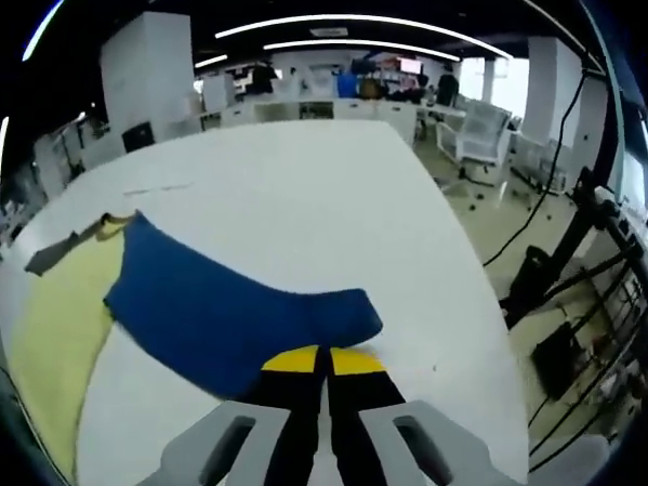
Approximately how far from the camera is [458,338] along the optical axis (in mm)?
156

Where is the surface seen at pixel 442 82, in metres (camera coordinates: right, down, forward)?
(2.150, -2.927, 2.994)

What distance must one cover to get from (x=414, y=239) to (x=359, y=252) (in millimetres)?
72

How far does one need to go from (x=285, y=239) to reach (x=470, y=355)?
8.80 inches

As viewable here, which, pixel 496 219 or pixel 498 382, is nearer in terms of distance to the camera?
pixel 498 382

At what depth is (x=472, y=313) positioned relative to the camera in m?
0.17

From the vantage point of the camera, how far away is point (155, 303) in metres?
0.18

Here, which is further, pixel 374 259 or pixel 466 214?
pixel 466 214

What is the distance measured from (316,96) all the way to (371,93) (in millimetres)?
537

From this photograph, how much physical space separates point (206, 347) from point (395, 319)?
156 mm

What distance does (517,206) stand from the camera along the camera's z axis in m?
1.82

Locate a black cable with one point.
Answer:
(545, 193)

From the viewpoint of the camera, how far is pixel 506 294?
3.452ft

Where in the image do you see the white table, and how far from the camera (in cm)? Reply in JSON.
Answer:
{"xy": [308, 202], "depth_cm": 32.3}

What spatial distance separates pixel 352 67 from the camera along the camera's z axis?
4.54 meters

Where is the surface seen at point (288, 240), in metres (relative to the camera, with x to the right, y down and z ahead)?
(-0.041, -0.003, 0.260)

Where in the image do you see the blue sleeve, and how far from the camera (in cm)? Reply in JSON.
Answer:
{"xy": [222, 313], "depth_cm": 17.4}

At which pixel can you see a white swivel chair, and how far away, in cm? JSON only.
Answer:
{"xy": [481, 133], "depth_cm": 136.3}

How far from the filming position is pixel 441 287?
200 millimetres

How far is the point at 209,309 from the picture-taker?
7.02 inches

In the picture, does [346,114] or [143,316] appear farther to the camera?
[346,114]
